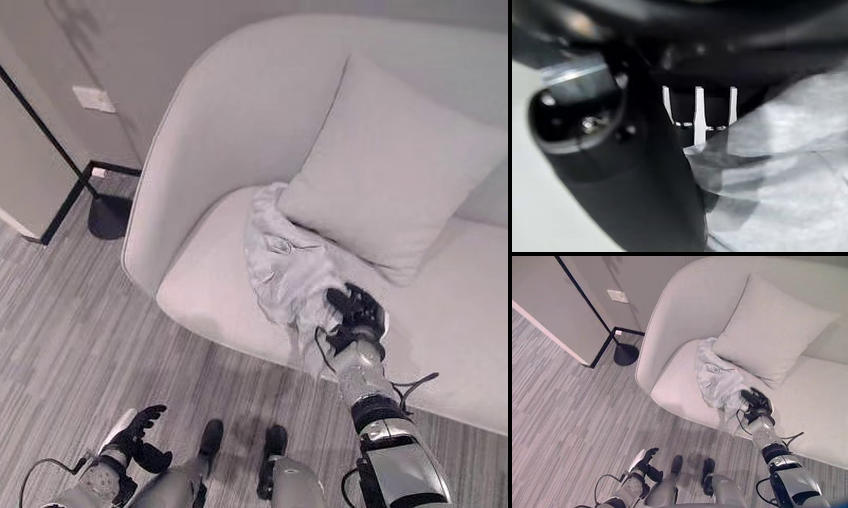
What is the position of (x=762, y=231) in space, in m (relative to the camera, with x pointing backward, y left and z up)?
(-0.106, -0.041, -0.053)

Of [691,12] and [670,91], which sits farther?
[670,91]

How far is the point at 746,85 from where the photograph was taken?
0.289 feet

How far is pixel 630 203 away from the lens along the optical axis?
0.066m

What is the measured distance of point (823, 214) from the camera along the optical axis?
103mm

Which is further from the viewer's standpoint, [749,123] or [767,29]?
[749,123]

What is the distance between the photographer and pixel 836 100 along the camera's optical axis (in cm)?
10.2

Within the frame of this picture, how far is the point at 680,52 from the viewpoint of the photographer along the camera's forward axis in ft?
0.203

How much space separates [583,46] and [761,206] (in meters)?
0.100

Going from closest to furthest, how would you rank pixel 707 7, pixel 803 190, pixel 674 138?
pixel 707 7 < pixel 674 138 < pixel 803 190

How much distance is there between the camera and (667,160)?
0.067m

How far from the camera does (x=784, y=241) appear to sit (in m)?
0.107

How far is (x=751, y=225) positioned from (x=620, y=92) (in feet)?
0.300

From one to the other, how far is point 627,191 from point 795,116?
81 millimetres

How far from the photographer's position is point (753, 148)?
0.106 m

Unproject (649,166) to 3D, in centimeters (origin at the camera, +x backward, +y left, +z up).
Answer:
(-6.2, 0.8, -1.2)

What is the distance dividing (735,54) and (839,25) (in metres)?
0.028

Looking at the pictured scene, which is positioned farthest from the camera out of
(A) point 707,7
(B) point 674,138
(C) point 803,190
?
(C) point 803,190

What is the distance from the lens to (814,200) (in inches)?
4.00

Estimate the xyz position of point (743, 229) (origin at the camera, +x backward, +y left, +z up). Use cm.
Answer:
(-10.6, -3.1, -5.2)

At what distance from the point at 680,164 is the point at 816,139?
73 millimetres

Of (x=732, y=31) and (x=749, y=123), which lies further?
(x=749, y=123)

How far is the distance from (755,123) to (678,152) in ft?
0.158
